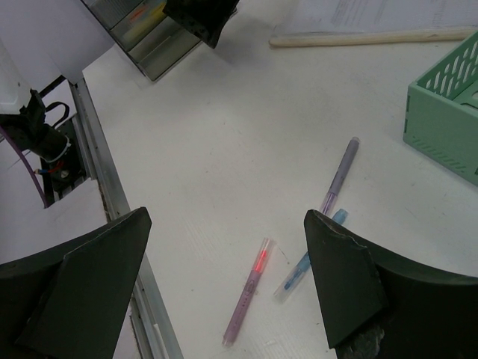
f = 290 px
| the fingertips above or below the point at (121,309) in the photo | Above |
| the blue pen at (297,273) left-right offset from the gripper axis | Right: 6.8 centimeters |
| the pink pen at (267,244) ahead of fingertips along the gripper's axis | 7.8 centimeters |
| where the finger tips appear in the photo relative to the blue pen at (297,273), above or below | Above |
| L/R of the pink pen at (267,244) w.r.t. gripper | Right |
